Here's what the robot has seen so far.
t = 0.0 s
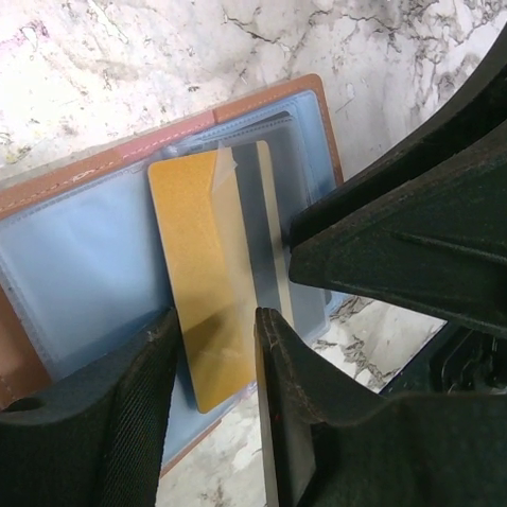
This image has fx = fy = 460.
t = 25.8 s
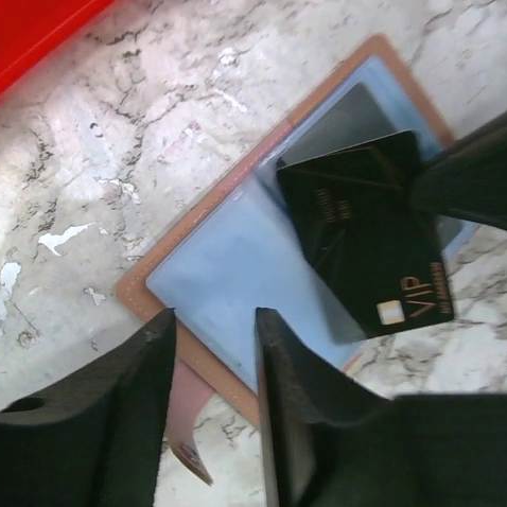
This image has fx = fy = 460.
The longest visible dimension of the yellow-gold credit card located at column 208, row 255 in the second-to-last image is 8.5 cm.
